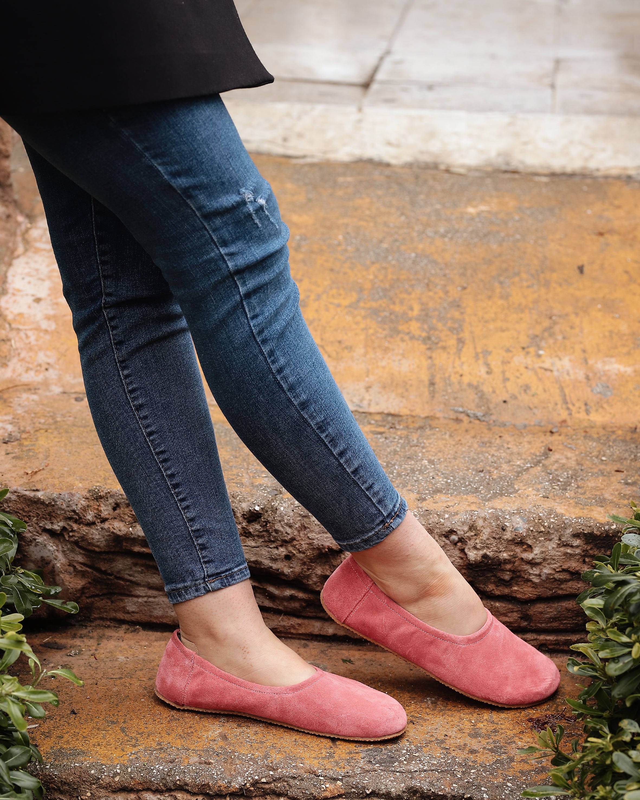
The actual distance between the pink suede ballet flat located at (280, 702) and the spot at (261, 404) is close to 0.307 m.
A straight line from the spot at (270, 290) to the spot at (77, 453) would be 0.496 m long.
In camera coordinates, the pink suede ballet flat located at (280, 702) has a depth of 1.072 m.
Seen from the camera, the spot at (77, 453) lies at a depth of 1.355 m.
